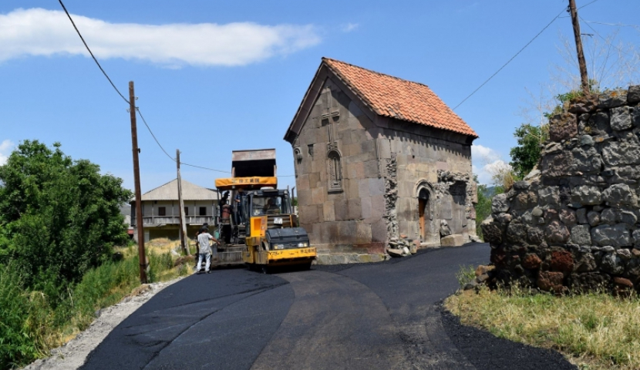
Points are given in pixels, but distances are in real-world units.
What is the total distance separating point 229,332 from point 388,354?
10.3ft

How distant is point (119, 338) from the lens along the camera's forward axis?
9.79 metres

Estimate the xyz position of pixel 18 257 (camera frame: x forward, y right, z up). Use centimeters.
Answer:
(2664, -1406, -336)

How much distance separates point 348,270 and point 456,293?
7916mm

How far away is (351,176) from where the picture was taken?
847 inches

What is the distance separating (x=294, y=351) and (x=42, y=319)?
7958 mm

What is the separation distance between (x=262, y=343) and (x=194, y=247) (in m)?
32.2

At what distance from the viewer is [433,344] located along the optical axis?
24.7 ft

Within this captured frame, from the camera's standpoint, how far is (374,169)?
20.7 metres

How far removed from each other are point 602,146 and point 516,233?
1.98 m

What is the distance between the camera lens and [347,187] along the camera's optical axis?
70.9ft

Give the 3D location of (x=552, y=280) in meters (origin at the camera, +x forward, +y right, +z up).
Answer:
(8.88, 3.61, -1.48)

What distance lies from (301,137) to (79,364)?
52.7ft

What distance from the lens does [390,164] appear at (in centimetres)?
2070

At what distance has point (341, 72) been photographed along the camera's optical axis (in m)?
22.1

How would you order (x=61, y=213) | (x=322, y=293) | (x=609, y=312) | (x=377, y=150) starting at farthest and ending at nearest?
1. (x=61, y=213)
2. (x=377, y=150)
3. (x=322, y=293)
4. (x=609, y=312)

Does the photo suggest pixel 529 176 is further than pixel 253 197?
No

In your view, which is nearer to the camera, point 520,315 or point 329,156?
point 520,315

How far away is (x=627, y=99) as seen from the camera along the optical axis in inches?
320

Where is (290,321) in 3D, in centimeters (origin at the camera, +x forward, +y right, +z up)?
(985, -51, -236)

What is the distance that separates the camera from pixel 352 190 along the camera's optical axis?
21469 mm

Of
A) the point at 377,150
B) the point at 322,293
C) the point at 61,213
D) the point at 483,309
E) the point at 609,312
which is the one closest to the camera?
the point at 609,312

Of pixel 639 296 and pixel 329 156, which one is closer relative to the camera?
pixel 639 296
